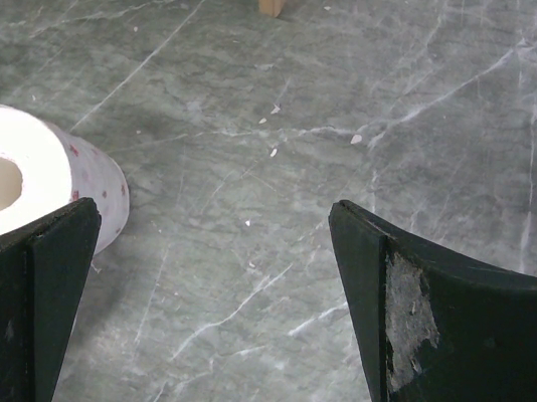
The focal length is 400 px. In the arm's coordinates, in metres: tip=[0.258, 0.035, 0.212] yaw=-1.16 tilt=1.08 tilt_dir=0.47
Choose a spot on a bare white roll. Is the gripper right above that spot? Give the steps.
Bare white roll: pixel (1, 168)
Where the gripper would land: (249, 222)
Error right in the picture: about -0.158 m
Error up in the picture: about 0.031 m
Picture right, in the arm's axes = (cos(yaw), sin(yaw)) = (cos(-1.16), sin(-1.16)) = (0.399, -0.917)
Picture up, in the arm's axes = (-sin(yaw), cos(yaw)) = (0.917, 0.399)
Move = error right * picture right + error up * picture up = -0.158 * (0.399, -0.917) + 0.031 * (0.917, 0.399) = (-0.035, 0.157) m
New position = tip + move = (0.258, 0.035) + (-0.035, 0.157) = (0.223, 0.192) m
Length of the move = sqrt((-0.035)^2 + 0.157^2) = 0.161 m
Lined up (within 0.02 m)? 0.161 >= 0.02, so no
